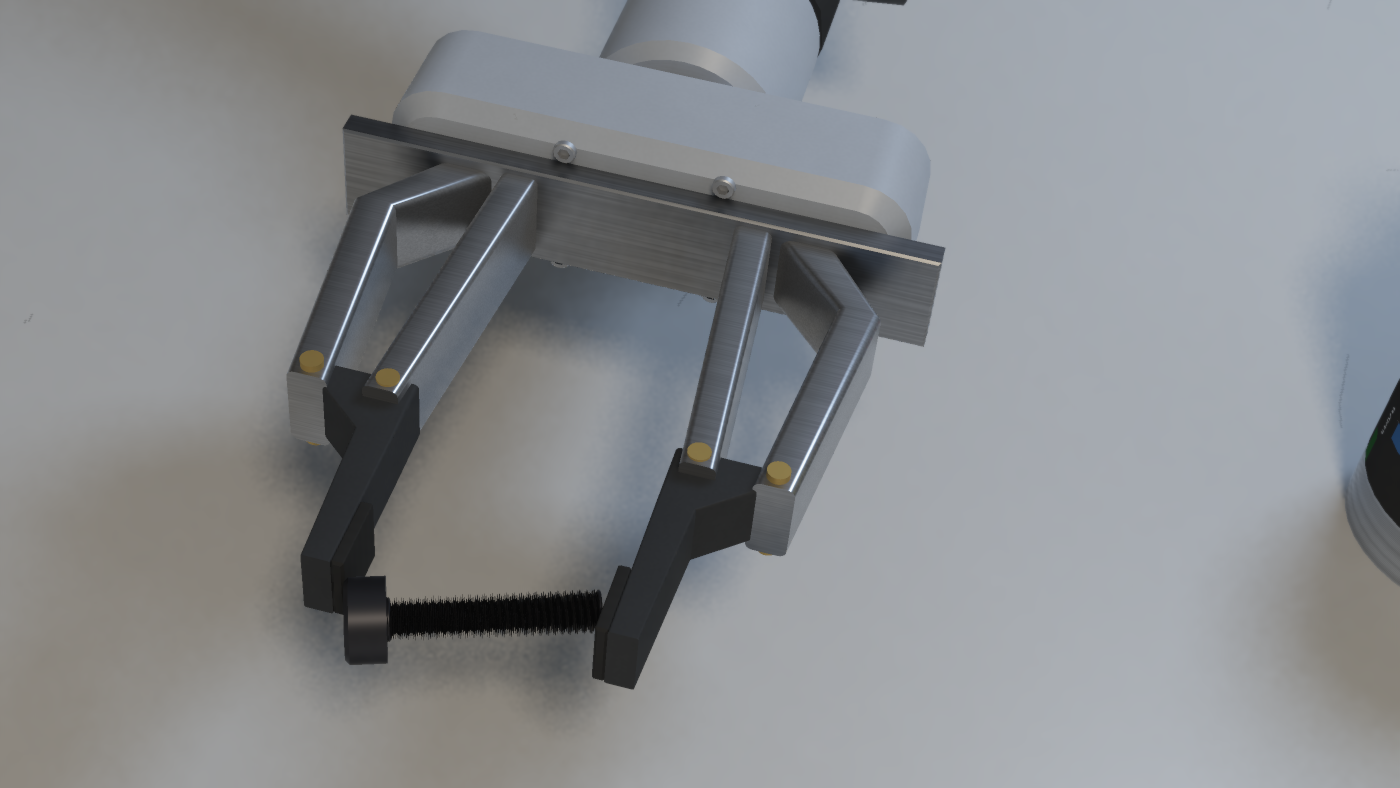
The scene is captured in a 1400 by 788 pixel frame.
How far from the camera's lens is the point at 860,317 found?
425mm

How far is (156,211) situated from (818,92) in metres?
0.20

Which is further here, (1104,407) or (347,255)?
(1104,407)

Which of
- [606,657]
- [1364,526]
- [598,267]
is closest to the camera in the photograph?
[606,657]

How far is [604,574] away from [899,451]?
0.293 ft

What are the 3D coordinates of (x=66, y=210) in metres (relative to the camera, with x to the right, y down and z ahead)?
(-0.166, -0.048, 0.565)

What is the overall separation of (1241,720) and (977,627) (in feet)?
0.21

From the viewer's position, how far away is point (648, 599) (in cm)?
37.3

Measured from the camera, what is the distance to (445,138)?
1.478 ft

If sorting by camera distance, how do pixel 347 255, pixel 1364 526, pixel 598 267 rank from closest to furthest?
pixel 347 255 → pixel 598 267 → pixel 1364 526

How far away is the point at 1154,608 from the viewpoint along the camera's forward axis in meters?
0.52

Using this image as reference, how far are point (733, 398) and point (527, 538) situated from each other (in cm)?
11.3

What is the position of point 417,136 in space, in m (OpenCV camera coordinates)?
(-0.059, -0.054, 0.450)

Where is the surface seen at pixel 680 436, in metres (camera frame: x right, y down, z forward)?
(-0.005, 0.011, 0.537)

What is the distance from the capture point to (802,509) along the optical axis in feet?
1.33

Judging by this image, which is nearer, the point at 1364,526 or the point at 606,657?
the point at 606,657

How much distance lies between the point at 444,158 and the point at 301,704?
120mm

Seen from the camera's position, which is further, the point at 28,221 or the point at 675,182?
the point at 28,221

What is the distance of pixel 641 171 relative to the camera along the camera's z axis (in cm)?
44.5

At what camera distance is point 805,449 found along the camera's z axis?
398 millimetres

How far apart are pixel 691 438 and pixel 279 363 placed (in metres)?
0.17

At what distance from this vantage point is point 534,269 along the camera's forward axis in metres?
0.57

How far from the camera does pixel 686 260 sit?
45.1 centimetres
